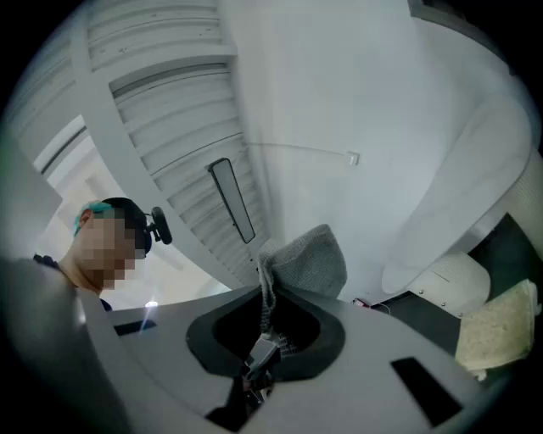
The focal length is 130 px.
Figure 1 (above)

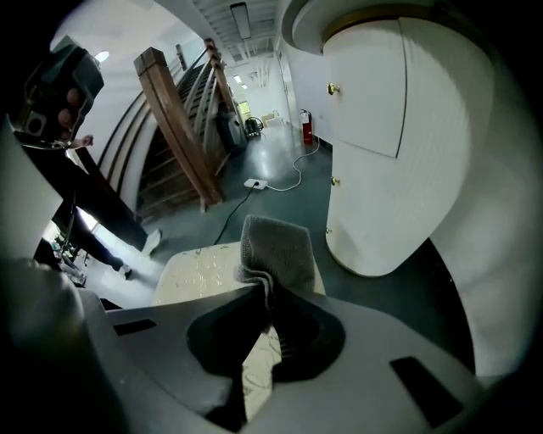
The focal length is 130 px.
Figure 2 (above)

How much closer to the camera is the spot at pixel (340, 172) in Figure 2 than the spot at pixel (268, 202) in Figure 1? 1.64 m.
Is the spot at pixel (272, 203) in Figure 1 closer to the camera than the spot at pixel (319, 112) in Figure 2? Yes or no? No.
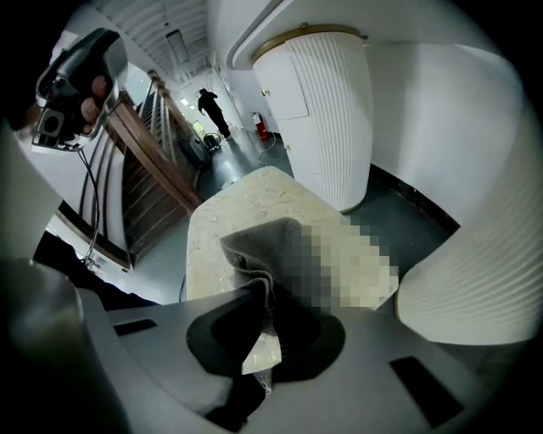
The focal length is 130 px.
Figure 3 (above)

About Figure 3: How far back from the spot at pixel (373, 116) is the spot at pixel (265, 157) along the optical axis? Around 1.13 m.
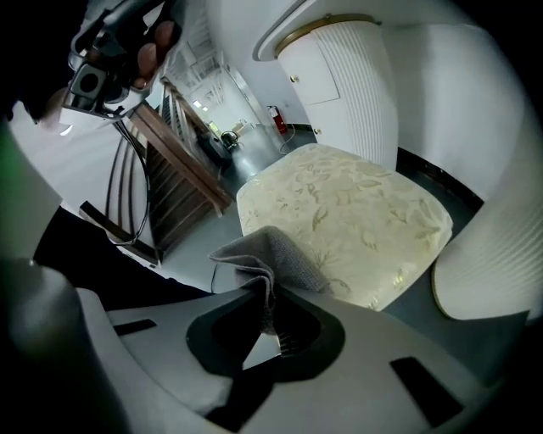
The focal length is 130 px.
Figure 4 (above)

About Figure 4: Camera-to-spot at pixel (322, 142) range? Around 0.49 m.
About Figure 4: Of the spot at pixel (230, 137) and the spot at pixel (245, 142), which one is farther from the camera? The spot at pixel (230, 137).
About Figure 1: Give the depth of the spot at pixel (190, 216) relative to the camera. Around 1.32 m.
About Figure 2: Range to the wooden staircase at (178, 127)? Around 0.61 m.
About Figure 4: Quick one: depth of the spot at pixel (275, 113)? Around 1.67 m.
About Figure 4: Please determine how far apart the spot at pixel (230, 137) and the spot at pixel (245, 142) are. Around 0.91 m.
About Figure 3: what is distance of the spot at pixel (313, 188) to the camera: Around 0.56 m.
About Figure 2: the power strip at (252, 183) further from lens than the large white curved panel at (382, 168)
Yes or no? Yes.
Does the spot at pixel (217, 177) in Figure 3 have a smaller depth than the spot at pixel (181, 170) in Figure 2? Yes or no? No.
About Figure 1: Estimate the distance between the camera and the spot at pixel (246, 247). Around 2.36 m.
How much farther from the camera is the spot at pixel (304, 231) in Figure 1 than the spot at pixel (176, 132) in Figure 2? 1.15 m.
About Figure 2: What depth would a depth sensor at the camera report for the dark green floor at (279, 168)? Around 1.28 m.
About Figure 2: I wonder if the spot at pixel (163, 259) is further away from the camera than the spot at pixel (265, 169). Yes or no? No.
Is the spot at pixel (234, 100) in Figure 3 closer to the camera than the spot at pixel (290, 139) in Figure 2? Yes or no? No.
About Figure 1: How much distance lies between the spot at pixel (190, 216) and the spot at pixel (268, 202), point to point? Around 1.09 m.
